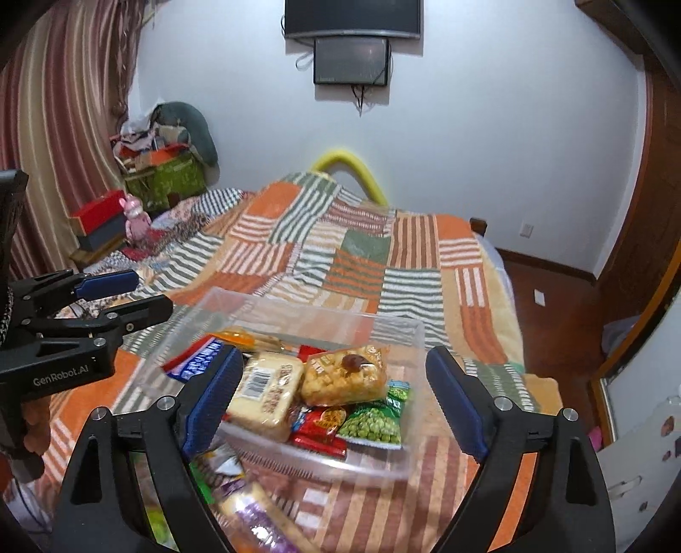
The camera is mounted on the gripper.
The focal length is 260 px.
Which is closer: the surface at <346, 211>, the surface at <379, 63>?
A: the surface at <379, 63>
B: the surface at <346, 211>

B

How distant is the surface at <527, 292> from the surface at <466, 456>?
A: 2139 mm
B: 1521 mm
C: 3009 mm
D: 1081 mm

B

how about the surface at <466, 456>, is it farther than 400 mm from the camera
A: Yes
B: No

B

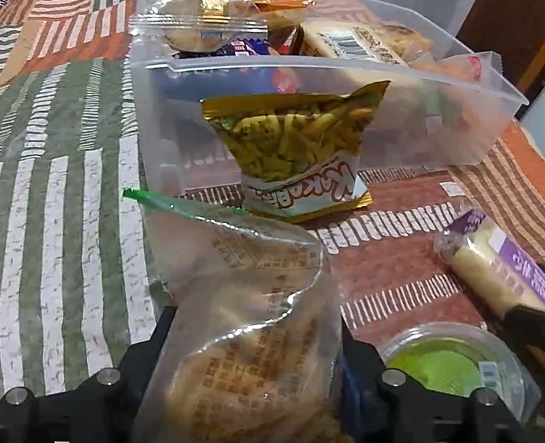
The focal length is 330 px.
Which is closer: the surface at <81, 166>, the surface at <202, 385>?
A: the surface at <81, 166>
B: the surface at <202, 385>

B

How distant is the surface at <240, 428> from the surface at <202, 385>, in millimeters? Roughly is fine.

15 mm

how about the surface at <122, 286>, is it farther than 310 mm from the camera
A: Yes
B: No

B

